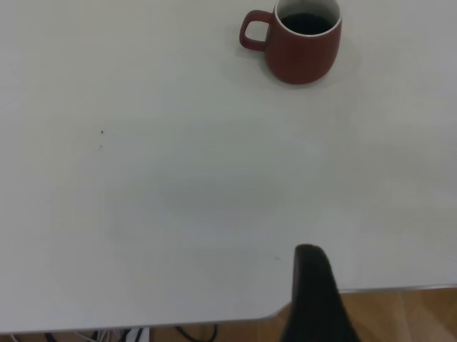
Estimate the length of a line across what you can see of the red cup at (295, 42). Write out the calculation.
Real size ≈ 12.7 cm
Edge pixels: (240, 42), (339, 42)
Size in pixels = 339 − 240 = 99 px
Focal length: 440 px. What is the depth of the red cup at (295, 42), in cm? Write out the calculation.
Distance from the camera = focal length × real size ÷ size in pixels = 440 × 12.7 ÷ 99 = 56.4 cm
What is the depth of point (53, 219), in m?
0.49
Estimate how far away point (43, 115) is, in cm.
54.7
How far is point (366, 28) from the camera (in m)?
0.60
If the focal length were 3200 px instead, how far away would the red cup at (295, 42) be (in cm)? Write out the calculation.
Distance from the camera = focal length × real size ÷ size in pixels = 3200 × 12.7 ÷ 99 = 410.5 cm
